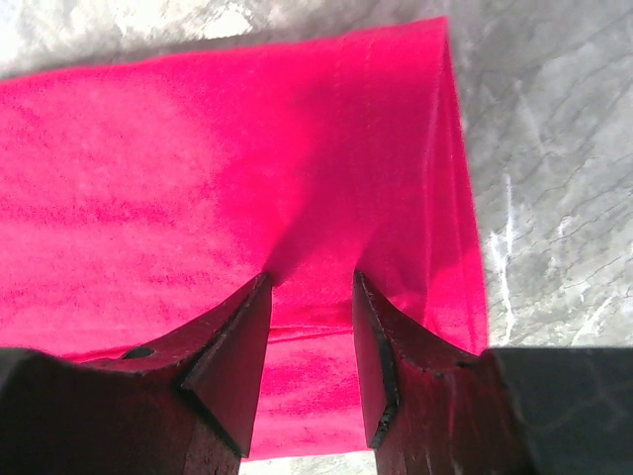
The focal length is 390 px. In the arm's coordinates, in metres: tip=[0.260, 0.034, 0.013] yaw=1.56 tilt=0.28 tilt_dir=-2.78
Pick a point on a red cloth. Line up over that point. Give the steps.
Red cloth: at (165, 178)
Where the gripper would land: (311, 279)
Error right in the picture ≈ -0.046 m
Error up in the picture ≈ 0.043 m
Picture right, in the arm's axes = (cos(yaw), sin(yaw)) = (cos(1.56), sin(1.56)) = (0.011, 1.000)
Picture up, in the arm's axes = (-sin(yaw), cos(yaw)) = (-1.000, 0.011)
Move = error right × picture right + error up × picture up = -0.046 × (0.011, 1.000) + 0.043 × (-1.000, 0.011) = (-0.044, -0.046) m
Goal = tip + move = (0.260, 0.034) + (-0.044, -0.046) = (0.216, -0.012) m
Length of the move = √((-0.044)² + (-0.046)²) = 0.064 m
Lined up to begin with (within 0.02 m)? 0.064 ≥ 0.02, so no
